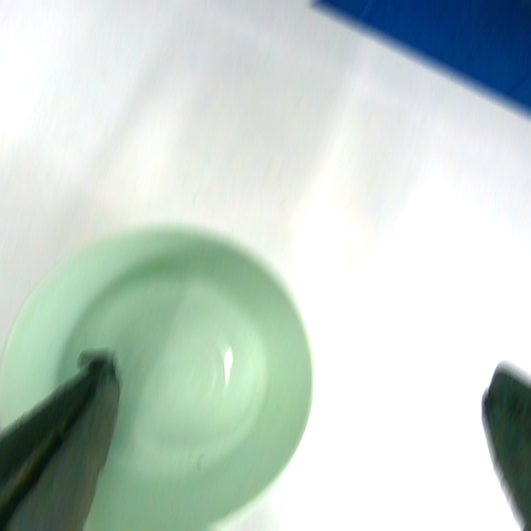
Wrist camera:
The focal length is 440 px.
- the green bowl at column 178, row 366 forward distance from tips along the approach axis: 3.2 in
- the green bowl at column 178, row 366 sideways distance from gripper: 1.9 in left
